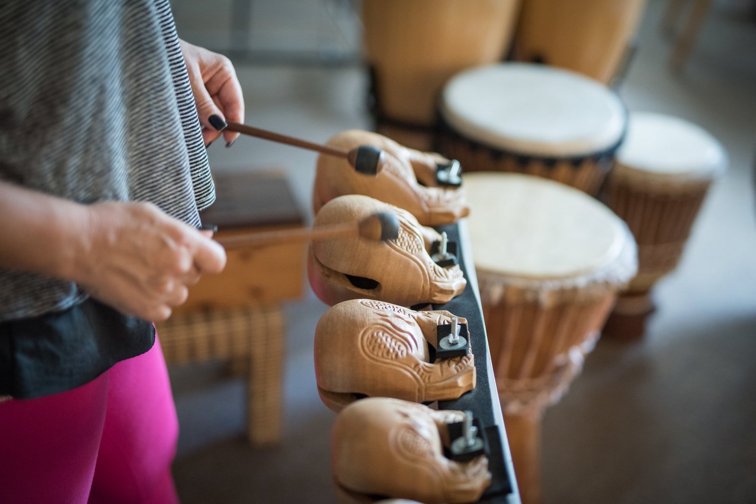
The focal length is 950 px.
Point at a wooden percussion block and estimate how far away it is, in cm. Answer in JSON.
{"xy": [387, 355], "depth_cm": 83.1}
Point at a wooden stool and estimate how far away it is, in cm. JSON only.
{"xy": [244, 296], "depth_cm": 148.2}
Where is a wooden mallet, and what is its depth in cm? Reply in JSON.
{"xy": [330, 231], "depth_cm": 80.9}
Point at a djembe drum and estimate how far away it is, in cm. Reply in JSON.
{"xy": [657, 202], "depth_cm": 184.0}
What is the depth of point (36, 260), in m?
0.717
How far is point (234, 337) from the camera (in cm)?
151.0
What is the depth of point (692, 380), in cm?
187.9
